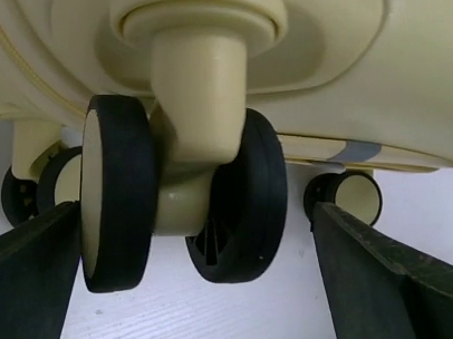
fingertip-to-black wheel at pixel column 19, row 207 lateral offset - Left 10.4 centimetres
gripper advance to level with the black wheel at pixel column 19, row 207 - 5.4 centimetres
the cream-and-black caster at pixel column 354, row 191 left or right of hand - Right
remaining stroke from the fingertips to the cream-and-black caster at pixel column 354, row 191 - 14.0 centimetres
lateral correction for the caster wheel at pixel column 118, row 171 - Left
